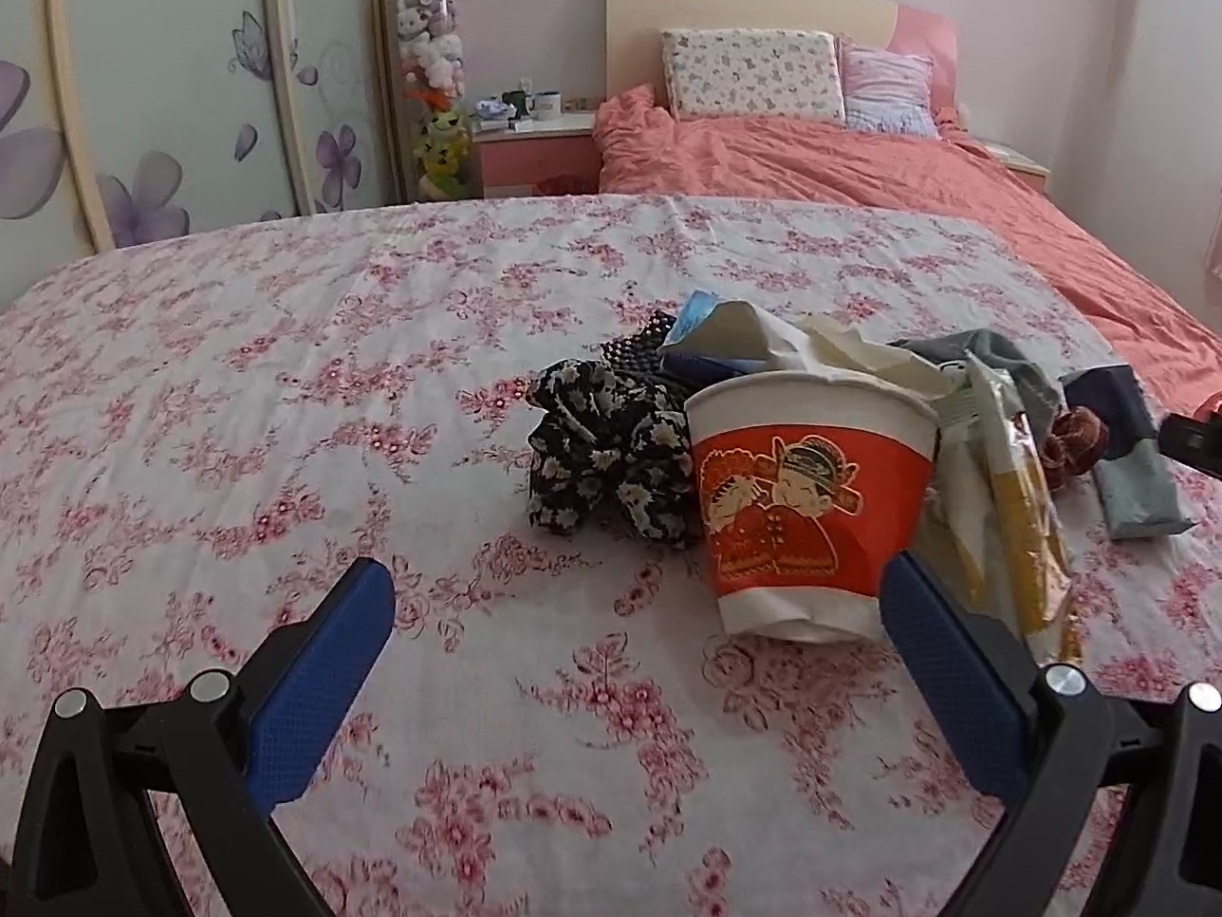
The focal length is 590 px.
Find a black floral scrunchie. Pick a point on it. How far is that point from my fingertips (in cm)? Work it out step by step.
Where the fingertips would meet: at (638, 546), depth: about 13.1 cm
Black floral scrunchie: at (604, 458), depth: about 20.4 cm
Ahead = object depth - fingertip depth = 20.4 - 13.1 = 7.3 cm
Right of the fingertips: about -1.2 cm
Down from the fingertips: about -1.2 cm
Straight-line distance = sqrt(ahead^2 + right^2 + down^2) = sqrt(7.3^2 + (-1.2)^2 + (-1.2)^2) = 7.5 cm
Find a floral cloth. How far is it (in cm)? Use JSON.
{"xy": [262, 390], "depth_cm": 28.2}
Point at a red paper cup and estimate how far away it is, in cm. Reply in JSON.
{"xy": [807, 504], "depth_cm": 17.0}
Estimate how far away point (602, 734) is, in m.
0.157
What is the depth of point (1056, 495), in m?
0.232
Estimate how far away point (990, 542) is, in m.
0.162
